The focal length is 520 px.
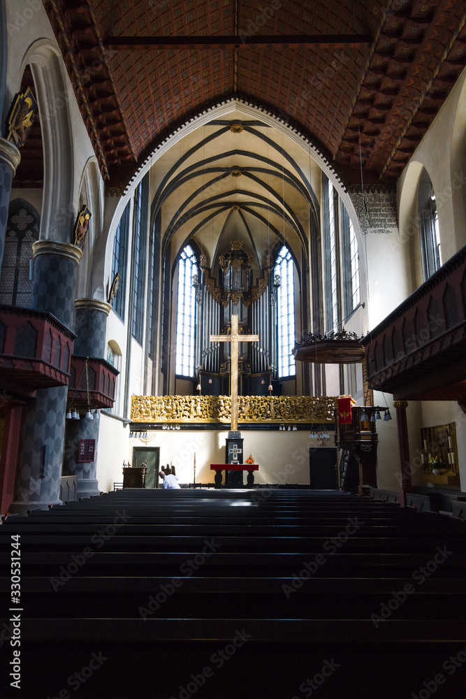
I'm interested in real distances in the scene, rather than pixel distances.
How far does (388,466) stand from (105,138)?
35.8 ft

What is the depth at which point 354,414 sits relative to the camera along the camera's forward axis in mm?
12711

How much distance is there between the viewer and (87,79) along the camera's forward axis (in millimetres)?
11203

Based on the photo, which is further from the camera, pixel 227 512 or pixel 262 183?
pixel 262 183

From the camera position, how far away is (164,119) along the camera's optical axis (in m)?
14.4

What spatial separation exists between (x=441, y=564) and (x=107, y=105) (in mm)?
12292

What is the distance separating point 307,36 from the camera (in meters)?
11.0

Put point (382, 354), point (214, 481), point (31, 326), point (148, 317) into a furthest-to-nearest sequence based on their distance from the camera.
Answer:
point (148, 317) → point (214, 481) → point (382, 354) → point (31, 326)

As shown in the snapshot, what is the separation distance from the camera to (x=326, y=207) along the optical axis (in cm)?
1959

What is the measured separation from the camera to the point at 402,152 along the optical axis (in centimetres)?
1302

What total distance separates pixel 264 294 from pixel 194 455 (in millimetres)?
11757

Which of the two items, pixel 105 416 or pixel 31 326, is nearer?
pixel 31 326

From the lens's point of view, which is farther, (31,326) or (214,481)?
(214,481)

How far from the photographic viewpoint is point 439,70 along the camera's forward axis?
10.2 meters

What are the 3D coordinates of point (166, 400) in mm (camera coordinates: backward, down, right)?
(-17984, 1771, -2288)

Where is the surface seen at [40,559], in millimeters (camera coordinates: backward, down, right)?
(-3102, 1248, -1147)

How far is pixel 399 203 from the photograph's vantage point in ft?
45.6

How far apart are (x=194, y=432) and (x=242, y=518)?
13.6m

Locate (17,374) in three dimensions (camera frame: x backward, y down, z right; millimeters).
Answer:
(-8156, 388, -3365)

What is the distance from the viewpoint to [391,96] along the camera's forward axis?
11.7 m

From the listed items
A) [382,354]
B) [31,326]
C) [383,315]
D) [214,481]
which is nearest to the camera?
[31,326]

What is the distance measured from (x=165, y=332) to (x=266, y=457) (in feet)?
28.9

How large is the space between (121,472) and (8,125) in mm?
11184
